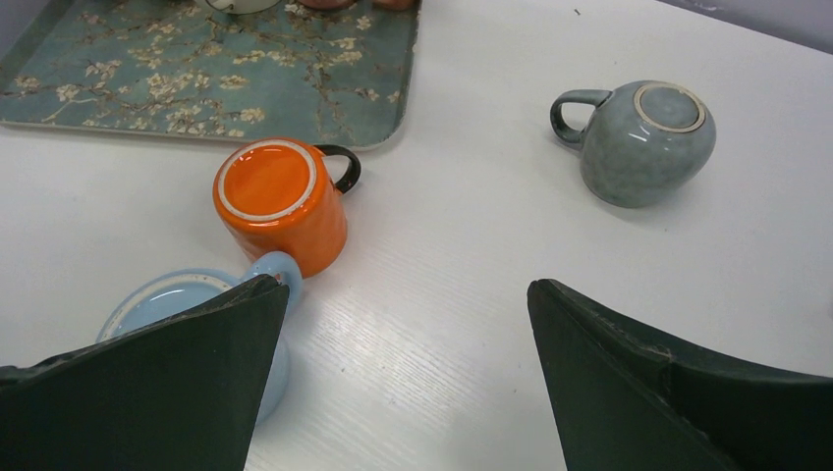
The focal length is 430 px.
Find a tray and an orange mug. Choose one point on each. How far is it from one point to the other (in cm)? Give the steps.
Tray: at (163, 68), depth ≈ 46.2 cm
Orange mug: at (279, 206), depth ≈ 28.9 cm
Gap in the image plane ≈ 24.6 cm
Depth gap = 46.2 - 28.9 = 17.3 cm
Distance = sqrt(gap in the image plane^2 + depth gap^2) = sqrt(24.6^2 + 17.3^2) = 30.1 cm
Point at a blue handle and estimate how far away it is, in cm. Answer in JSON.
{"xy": [276, 264], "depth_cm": 28.8}
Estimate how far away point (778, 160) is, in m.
0.404
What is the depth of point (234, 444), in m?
0.108
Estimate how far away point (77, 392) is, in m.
0.057
